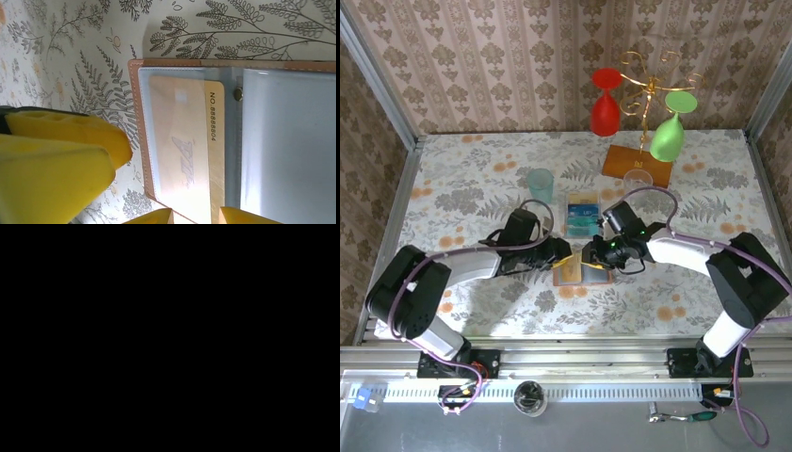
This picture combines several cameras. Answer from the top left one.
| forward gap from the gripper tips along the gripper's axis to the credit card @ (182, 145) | 53mm |
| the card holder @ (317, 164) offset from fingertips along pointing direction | 12mm |
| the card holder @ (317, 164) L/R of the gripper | right |
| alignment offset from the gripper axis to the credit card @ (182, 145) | left 7mm; up 2mm |
